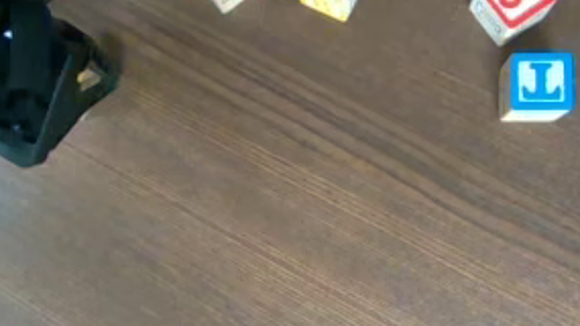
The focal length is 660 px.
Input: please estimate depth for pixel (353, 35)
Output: about 39.8 cm
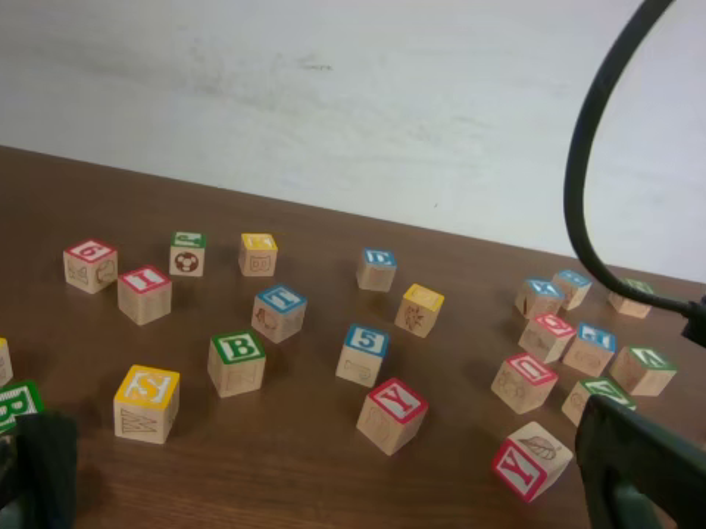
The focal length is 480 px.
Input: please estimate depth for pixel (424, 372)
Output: about 38.7 cm
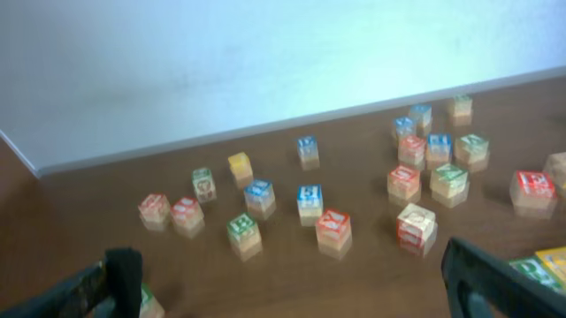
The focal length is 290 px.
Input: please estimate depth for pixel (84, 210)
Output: about 48.7 cm
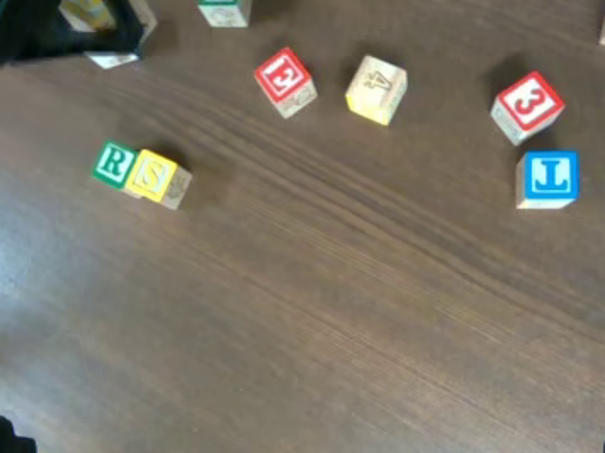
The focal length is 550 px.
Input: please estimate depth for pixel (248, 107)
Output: about 41.9 cm
